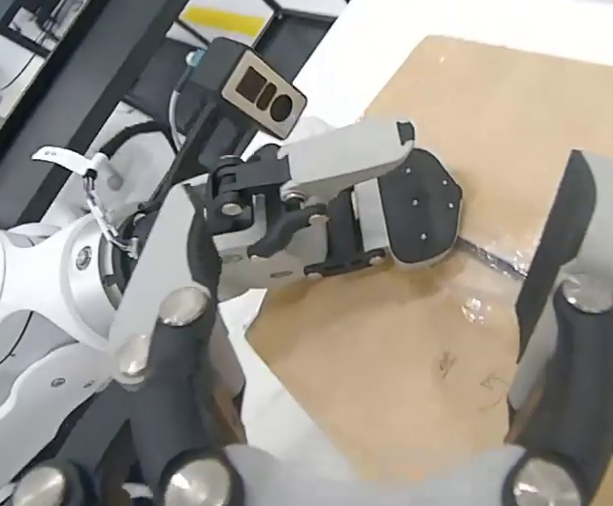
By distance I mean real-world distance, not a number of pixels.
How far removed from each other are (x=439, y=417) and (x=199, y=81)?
21.5 cm

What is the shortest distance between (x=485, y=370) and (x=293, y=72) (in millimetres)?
892

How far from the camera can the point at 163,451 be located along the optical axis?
0.074m

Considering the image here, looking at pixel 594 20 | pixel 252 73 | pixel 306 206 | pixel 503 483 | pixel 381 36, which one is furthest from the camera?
pixel 381 36

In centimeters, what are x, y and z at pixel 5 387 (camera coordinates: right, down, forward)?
(-16.2, 7.1, 30.3)

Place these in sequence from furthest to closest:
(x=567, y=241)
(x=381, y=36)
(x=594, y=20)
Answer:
(x=381, y=36), (x=594, y=20), (x=567, y=241)

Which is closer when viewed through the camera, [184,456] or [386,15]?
[184,456]

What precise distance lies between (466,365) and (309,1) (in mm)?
1726

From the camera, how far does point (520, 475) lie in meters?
0.064

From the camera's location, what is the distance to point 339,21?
0.619 meters

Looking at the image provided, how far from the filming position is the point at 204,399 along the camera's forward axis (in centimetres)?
7.9

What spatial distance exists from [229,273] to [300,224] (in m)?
0.062

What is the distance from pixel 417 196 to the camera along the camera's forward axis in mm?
232

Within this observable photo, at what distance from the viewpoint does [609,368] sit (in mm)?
70

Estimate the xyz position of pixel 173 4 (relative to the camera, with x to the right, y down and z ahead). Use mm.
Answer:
(-198, -347, 657)

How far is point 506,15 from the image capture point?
45.0cm

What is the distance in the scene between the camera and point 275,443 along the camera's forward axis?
1.584 feet

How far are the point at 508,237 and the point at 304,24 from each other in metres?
0.944

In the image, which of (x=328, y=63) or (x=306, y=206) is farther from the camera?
(x=328, y=63)

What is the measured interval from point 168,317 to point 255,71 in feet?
0.694

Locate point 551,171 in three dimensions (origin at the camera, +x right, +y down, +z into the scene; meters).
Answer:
(0.117, -0.036, 0.212)

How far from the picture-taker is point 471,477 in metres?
0.066

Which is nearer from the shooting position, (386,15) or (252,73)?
(252,73)
